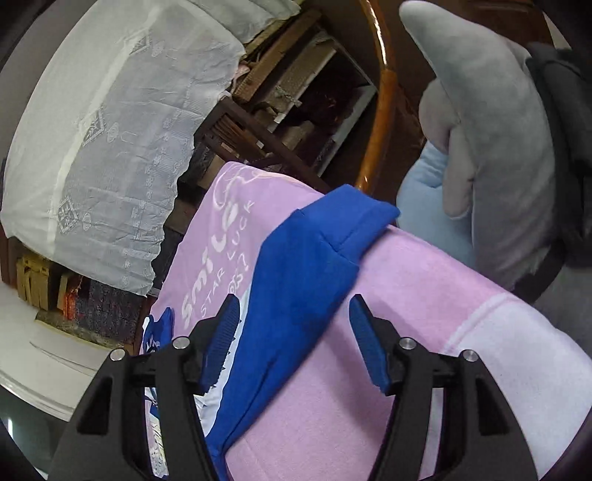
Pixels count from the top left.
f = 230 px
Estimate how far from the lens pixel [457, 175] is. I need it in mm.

163mm

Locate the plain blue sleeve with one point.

[307, 266]

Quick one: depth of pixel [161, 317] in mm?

445mm

